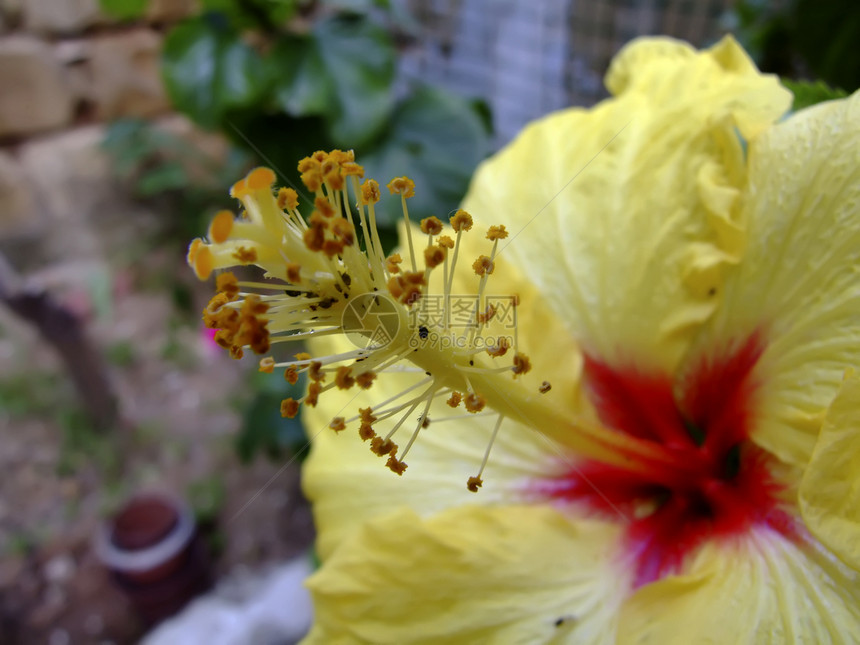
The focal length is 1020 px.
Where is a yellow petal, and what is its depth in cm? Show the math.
Position in the image: (634, 198)
Endpoints: (568, 327), (727, 39)
Size in pixels = √((727 − 568)² + (327 − 39)²) = 329 px
True size ≈ 5.2 cm
Depth = focal length × true size / size in pixels = 1020 × 5.2 / 329 = 16.1 cm
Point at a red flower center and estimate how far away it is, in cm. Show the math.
Position in the image: (695, 458)
Endpoints: (645, 582), (707, 360)
Size in pixels = √((707 − 645)² + (582 − 360)²) = 230 px
True size ≈ 3.5 cm
Depth = focal length × true size / size in pixels = 1020 × 3.5 / 230 = 15.5 cm
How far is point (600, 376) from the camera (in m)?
0.166
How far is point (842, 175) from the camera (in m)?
0.140
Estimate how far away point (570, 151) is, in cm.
16.8
